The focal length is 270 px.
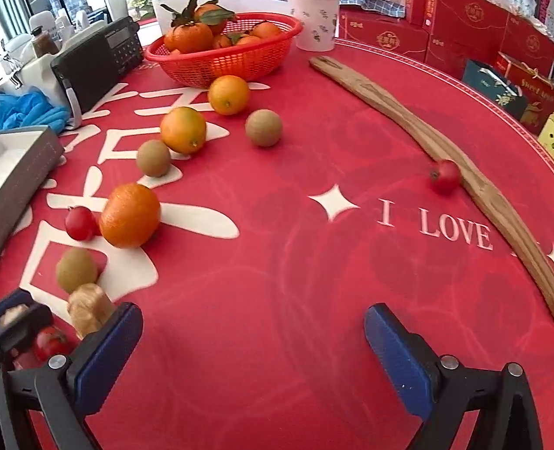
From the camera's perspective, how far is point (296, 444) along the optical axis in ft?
0.277

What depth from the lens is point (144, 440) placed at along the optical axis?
3.25 inches

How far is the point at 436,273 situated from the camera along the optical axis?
124 millimetres

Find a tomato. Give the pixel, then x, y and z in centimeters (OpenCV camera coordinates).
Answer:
(80, 223), at (-12.0, -0.1, 13.3)

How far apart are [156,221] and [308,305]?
89mm

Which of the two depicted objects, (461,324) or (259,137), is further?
(259,137)

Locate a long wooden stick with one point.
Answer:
[512, 229]

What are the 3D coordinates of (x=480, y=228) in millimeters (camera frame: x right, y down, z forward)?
(131, 2, 137)

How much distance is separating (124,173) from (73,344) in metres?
0.129

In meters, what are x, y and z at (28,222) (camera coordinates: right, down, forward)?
(-0.214, -0.003, 0.159)

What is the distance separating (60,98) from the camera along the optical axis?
0.227m

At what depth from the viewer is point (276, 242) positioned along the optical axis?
139 mm

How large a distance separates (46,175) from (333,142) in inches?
10.49

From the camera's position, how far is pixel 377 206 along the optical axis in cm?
14.9

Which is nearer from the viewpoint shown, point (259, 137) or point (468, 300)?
point (468, 300)

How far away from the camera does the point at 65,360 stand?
5.7 centimetres

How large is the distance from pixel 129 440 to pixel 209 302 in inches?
3.32

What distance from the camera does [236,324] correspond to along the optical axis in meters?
0.116

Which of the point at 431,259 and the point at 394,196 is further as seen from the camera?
the point at 394,196
